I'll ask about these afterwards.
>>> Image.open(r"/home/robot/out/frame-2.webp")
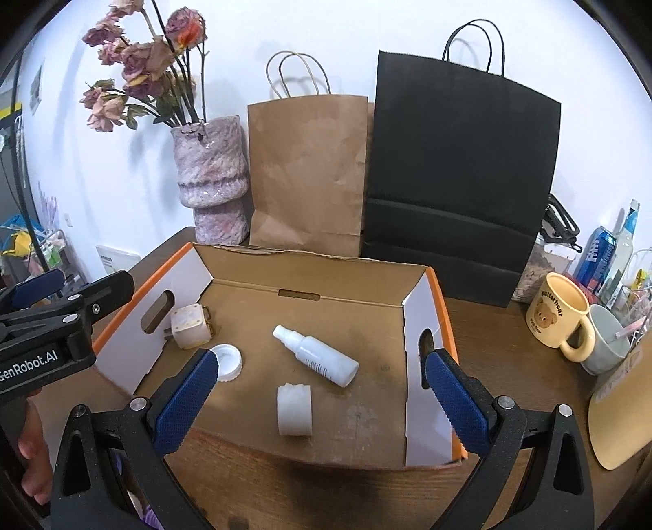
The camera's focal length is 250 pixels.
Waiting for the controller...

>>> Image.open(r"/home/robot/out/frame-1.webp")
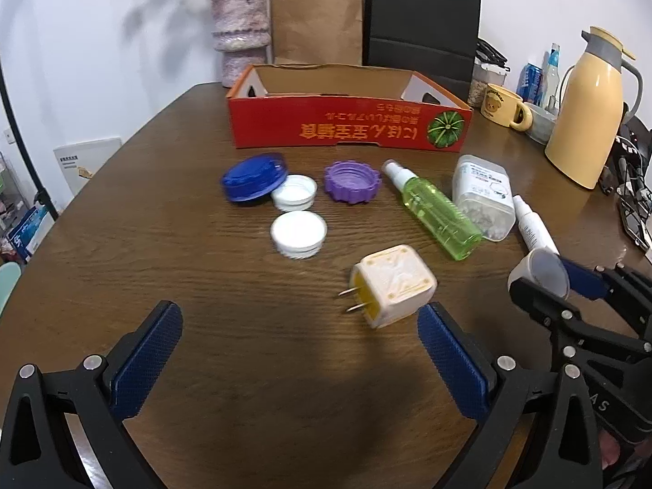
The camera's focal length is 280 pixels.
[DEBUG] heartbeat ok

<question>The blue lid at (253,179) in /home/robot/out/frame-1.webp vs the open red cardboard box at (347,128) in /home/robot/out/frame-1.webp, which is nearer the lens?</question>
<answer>The blue lid.</answer>
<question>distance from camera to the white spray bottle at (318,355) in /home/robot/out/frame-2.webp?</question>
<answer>0.232 m.</answer>
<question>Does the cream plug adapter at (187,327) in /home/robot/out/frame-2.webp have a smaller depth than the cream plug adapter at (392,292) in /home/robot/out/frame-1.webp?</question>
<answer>No.</answer>
